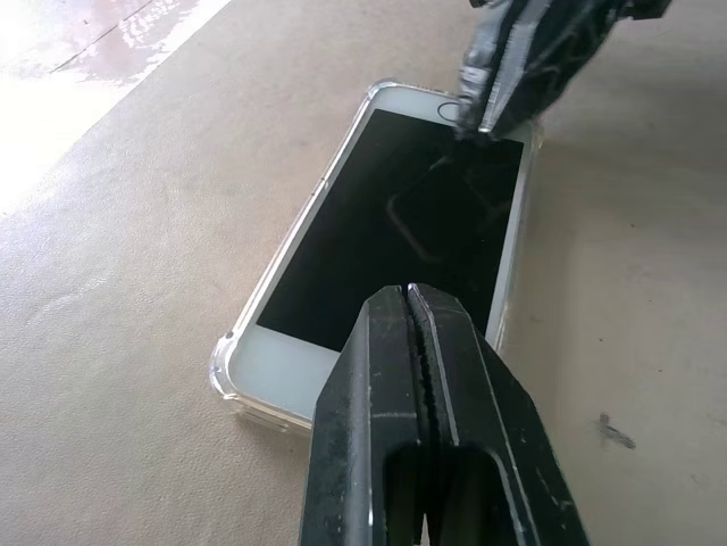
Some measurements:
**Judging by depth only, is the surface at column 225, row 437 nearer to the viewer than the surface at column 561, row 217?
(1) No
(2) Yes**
2

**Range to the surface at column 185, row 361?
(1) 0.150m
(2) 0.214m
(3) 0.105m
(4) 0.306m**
3

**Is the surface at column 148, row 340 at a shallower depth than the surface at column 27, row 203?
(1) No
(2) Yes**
2

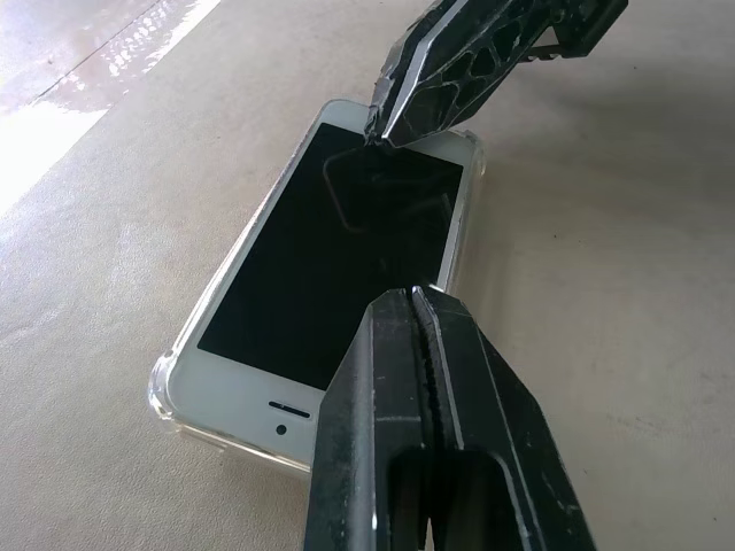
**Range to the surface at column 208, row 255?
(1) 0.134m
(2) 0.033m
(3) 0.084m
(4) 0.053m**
1

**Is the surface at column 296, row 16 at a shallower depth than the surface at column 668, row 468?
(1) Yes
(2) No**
2

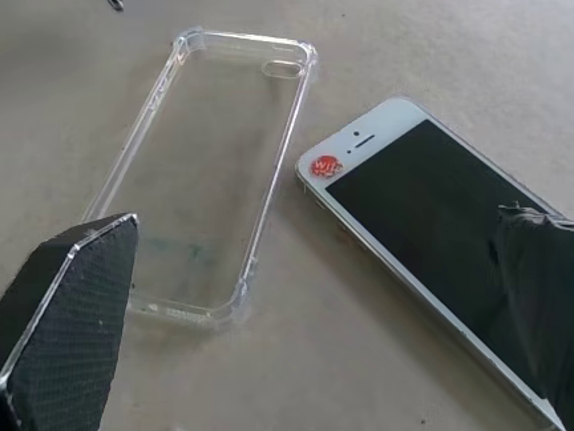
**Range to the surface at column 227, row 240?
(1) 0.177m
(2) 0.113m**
1

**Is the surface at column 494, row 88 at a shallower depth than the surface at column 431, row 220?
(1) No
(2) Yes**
1

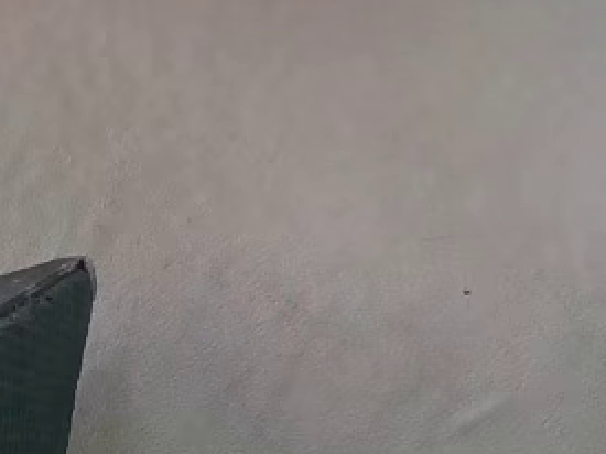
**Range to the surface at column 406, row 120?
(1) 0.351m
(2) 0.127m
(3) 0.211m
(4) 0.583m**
2

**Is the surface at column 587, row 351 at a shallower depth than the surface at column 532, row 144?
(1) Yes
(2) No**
1

